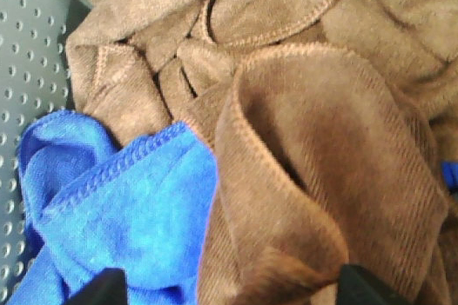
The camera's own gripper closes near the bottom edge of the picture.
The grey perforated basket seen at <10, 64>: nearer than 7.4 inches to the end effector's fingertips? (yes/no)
yes
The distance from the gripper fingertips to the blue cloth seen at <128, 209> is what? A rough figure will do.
3 inches
